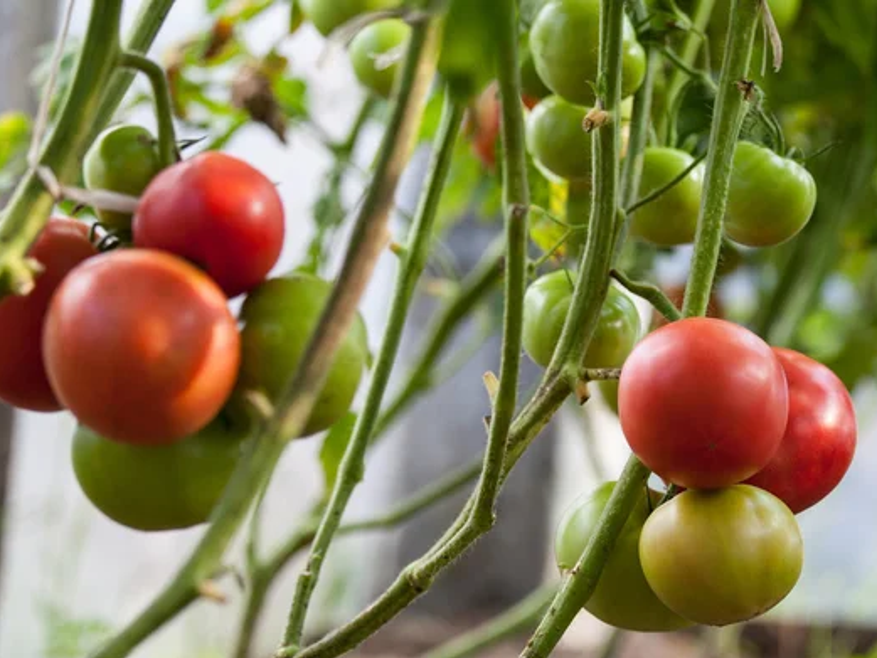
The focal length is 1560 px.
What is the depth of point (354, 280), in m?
0.481
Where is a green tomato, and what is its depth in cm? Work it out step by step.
Position in the image: (157, 477)
Endpoints: (78, 480), (233, 470)
Size in the image = √((233 − 78)² + (480 − 470)²) = 155 px
Real size ≈ 5.8 cm
Depth = focal length × real size ÷ size in the image = 1560 × 5.8 ÷ 155 = 58.4 cm
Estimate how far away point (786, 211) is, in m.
0.657
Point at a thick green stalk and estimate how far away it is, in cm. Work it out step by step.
Position in the image: (379, 367)
Endpoints: (293, 650), (460, 105)
Size in the image = √((460 − 293)² + (650 − 105)²) = 570 px
Real size ≈ 25.5 cm
Depth = focal length × real size ÷ size in the image = 1560 × 25.5 ÷ 570 = 69.8 cm
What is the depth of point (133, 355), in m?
0.509
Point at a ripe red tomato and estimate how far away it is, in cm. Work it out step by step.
Position in the image: (142, 347)
Endpoints: (69, 276), (212, 416)
Size in the image = √((212 − 69)² + (416 − 276)²) = 200 px
Real size ≈ 6.6 cm
Depth = focal length × real size ÷ size in the image = 1560 × 6.6 ÷ 200 = 51.5 cm
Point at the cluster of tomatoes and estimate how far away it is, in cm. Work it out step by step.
Position in the image: (160, 329)
Endpoints: (116, 520), (201, 153)
Size in the image = √((201 − 116)² + (520 − 153)²) = 377 px
Real size ≈ 13.1 cm
Depth = focal length × real size ÷ size in the image = 1560 × 13.1 ÷ 377 = 54.2 cm
